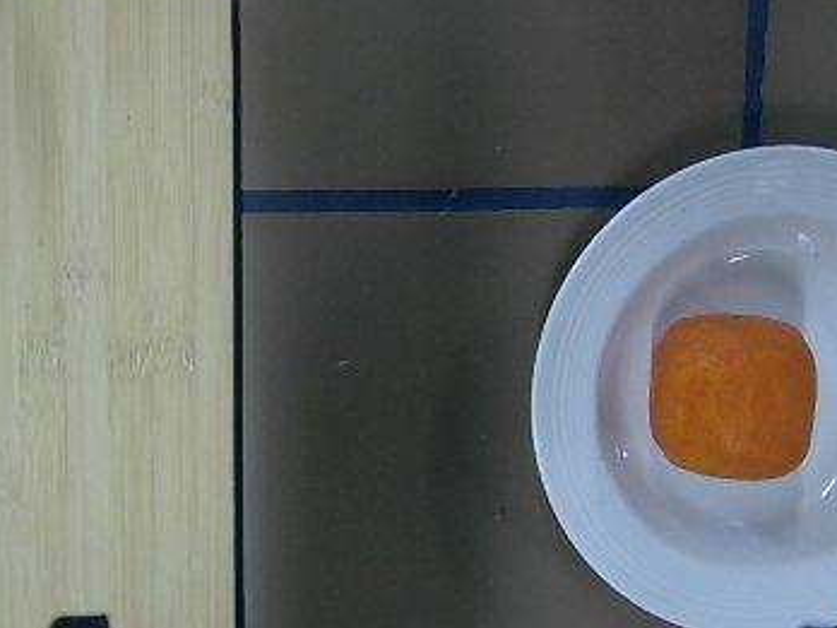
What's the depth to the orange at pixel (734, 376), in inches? The depth is 18.6 inches.
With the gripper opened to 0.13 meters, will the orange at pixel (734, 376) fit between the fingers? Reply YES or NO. YES
